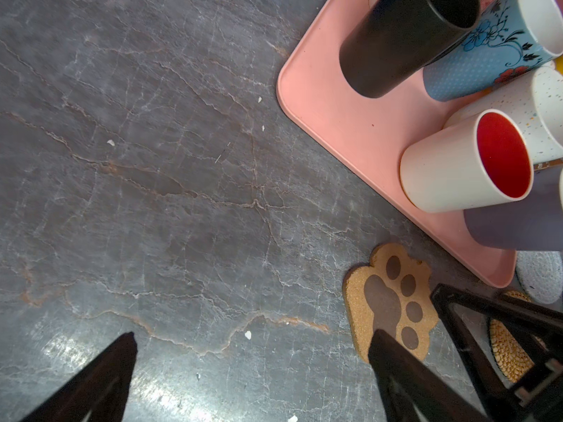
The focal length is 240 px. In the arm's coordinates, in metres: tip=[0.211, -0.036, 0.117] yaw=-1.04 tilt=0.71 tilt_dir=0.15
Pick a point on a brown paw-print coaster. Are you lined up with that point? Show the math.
Brown paw-print coaster: pixel (385, 289)
Spot straight below the gripper: (209, 299)
Offset right in the picture: about 0.186 m
Offset up in the picture: about 0.001 m
Picture right, in the arm's axes = (cos(yaw), sin(yaw)) = (cos(-1.04), sin(-1.04)) = (0.506, -0.862)
Picture up, in the arm's axes = (-sin(yaw), cos(yaw)) = (0.862, 0.506)
Move = offset right * picture right + offset up * picture up = 0.186 * (0.506, -0.862) + 0.001 * (0.862, 0.506) = (0.095, -0.160) m
Goal = tip + move = (0.211, -0.036) + (0.095, -0.160) = (0.306, -0.196) m
Distance to move = sqrt(0.095^2 + (-0.160)^2) = 0.186 m
Lined up (within 0.02 m)? 0.186 >= 0.02, so no
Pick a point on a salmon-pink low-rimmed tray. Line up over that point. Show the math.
Salmon-pink low-rimmed tray: pixel (366, 130)
Spot straight below the gripper: (209, 299)
Offset right in the picture: about 0.178 m
Offset up in the picture: about 0.169 m
Picture right, in the arm's axes = (cos(yaw), sin(yaw)) = (cos(-1.04), sin(-1.04)) = (0.506, -0.862)
Picture up, in the arm's axes = (-sin(yaw), cos(yaw)) = (0.862, 0.506)
Move = offset right * picture right + offset up * picture up = 0.178 * (0.506, -0.862) + 0.169 * (0.862, 0.506) = (0.236, -0.068) m
Goal = tip + move = (0.211, -0.036) + (0.236, -0.068) = (0.447, -0.104) m
Distance to move = sqrt(0.236^2 + (-0.068)^2) = 0.246 m
Already lined up (within 0.02 m)? 0.246 >= 0.02, so no
